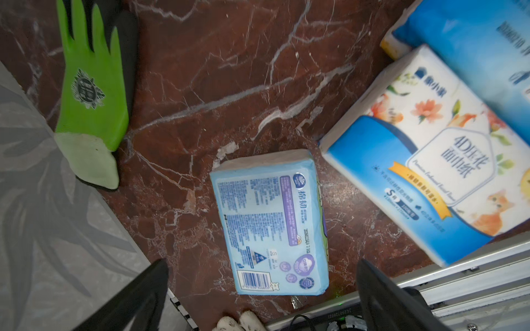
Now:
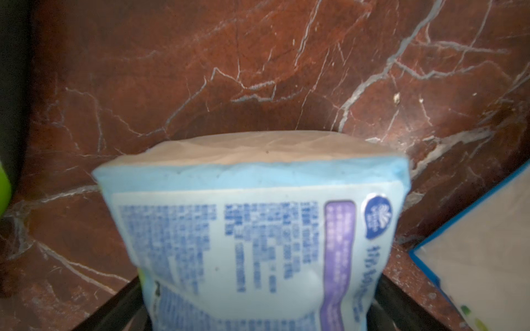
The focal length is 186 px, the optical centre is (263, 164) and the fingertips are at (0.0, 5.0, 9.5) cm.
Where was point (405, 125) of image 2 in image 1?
[304, 68]
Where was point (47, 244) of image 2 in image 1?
[140, 152]
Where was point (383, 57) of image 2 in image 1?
[286, 35]
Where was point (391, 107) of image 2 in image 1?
[295, 60]
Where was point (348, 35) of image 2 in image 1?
[268, 27]
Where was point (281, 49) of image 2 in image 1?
[238, 39]
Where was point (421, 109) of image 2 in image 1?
[311, 58]
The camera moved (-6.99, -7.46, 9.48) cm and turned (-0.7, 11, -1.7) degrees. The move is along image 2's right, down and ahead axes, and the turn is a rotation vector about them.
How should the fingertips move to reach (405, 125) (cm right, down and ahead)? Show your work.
Same point in image 1: (304, 68)
Lens distortion: small
With the camera's turn undone = (304, 68) rotated by (0.7, -11, 1.7) degrees = (271, 68)
Shift in x = 271 - 405 = -134 px
Pixels from centre = 271 - 263 = 8 px
Depth = (focal length · move right - pixels from centre · move ahead) / shift = (186 · (-6.99) - 8 · 9.48) / (-134) = (-1300.14 - 75.84) / (-134) = -1375.98 / (-134) = 10.3 cm
Right of the camera ≈ 7.9 cm
Down from the camera ≈ -2.0 cm
From the fingertips = (right, down, depth) - fingertips = (7.9, -2.0, 10.3) - (0.0, 5.0, 9.5) = (7.9, -7.0, 0.8) cm
If I closed now, would that point be between the fingertips? no
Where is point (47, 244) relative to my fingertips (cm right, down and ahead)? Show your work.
Same point in image 1: (140, 152)
Lens distortion: small
With the camera's turn undone = (140, 152) rotated by (0.7, -11, 1.7) degrees = (81, 143)
Shift in y = 143 - 244 = -101 px
Pixels from centre = 143 - 164 = -21 px
Depth = (focal length · move down - pixels from centre · move ahead) / shift = (186 · (-7.46) - (-21) · 9.48) / (-101) = (-1387.56 - (-199.08)) / (-101) = -1188.48 / (-101) = 11.8 cm
Right of the camera ≈ -13.8 cm
Down from the camera ≈ 4.8 cm
From the fingertips = (right, down, depth) - fingertips = (-13.8, 4.8, 11.8) - (0.0, 5.0, 9.5) = (-13.8, -0.2, 2.3) cm
If I closed now, would that point be between the fingertips? no
